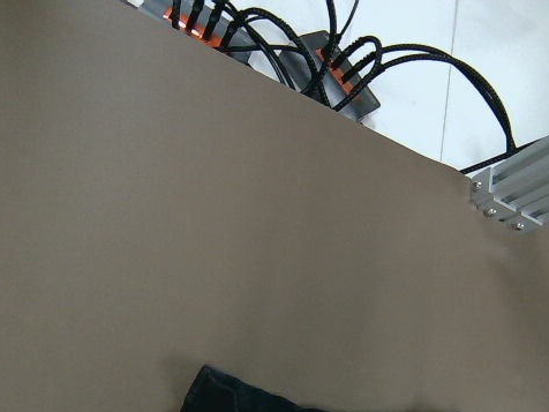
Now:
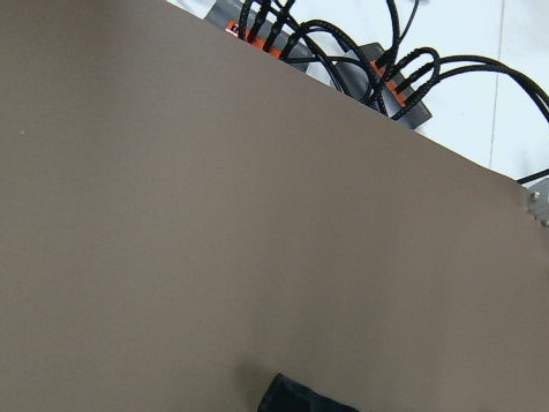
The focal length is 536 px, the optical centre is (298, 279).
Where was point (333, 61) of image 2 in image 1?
[276, 50]
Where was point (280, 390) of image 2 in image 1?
[206, 382]
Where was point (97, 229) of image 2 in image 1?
[17, 222]
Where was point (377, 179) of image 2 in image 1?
[314, 170]
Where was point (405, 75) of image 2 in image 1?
[352, 63]
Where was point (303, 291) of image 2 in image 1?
[234, 282]
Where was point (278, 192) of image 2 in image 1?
[210, 183]
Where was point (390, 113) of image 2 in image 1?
[333, 103]
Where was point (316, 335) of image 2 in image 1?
[246, 326]
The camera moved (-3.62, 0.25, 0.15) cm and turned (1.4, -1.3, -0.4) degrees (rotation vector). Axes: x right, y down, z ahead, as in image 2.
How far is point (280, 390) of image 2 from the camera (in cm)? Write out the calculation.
Match in image 1: (206, 382)
Lens distortion: small
With the camera's turn undone = (206, 382) rotated by (-1.4, 1.3, 0.4) degrees = (217, 395)
Shift in x = 217 - 280 = -63 px
Pixels from centre = 217 - 298 = -81 px
Depth = (focal length * move right - pixels from centre * move ahead) / shift = (536 * (-3.62) - (-81) * 0.15) / (-63) = (-1940.32 - (-12.15)) / (-63) = -1928.17 / (-63) = 30.6 cm
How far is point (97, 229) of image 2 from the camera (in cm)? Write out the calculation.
Match in image 1: (17, 222)
Lens distortion: small
With the camera's turn undone = (17, 222) rotated by (-1.4, 1.3, 0.4) degrees = (33, 234)
Shift in x = 33 - 97 = -64 px
Pixels from centre = 33 - 298 = -265 px
Depth = (focal length * move right - pixels from centre * move ahead) / shift = (536 * (-3.62) - (-265) * 0.15) / (-64) = (-1940.32 - (-39.75)) / (-64) = -1900.57 / (-64) = 29.7 cm
